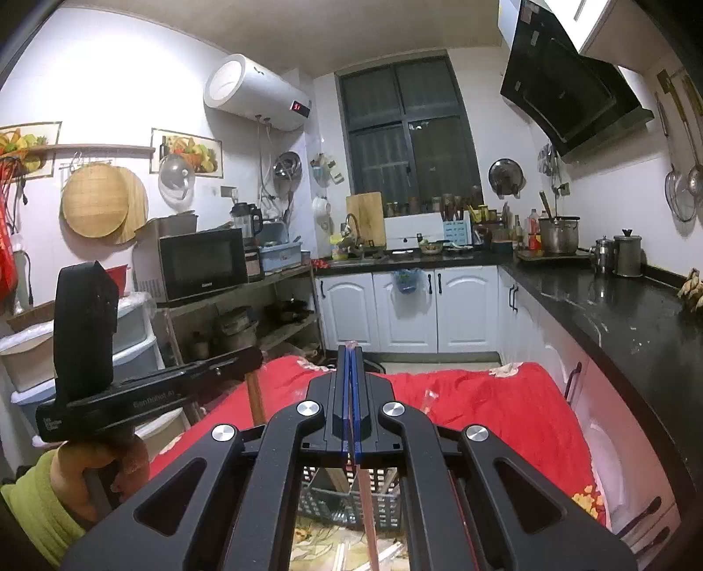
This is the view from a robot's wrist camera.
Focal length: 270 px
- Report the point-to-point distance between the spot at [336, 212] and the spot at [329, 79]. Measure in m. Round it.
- About 1.4 metres
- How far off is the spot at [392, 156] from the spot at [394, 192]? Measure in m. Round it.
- About 0.4 metres
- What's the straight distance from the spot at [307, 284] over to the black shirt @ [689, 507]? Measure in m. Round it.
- There isn't a black shirt in this view.
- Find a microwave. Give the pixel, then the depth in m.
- [202, 264], 1.0 metres
